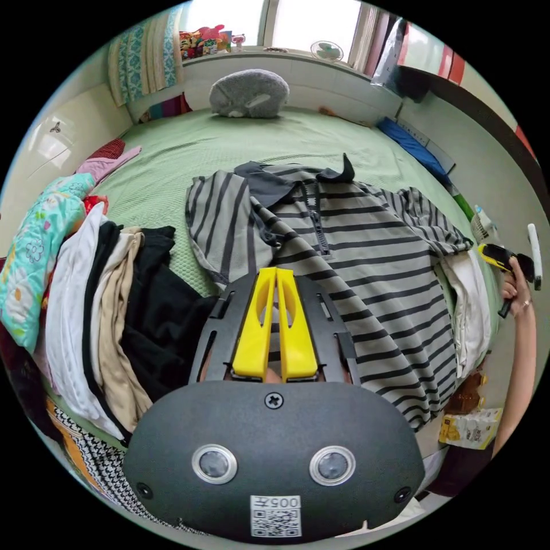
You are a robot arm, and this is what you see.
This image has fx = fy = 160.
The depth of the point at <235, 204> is 9.9 inches.
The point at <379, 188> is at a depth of 14.4 inches.
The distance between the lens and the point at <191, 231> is 9.7 inches.
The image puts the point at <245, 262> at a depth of 8.3 inches.
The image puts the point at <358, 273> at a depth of 10.5 inches.
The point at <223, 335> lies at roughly 2.9 inches from the camera.
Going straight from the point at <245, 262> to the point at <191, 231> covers 4.9 inches.
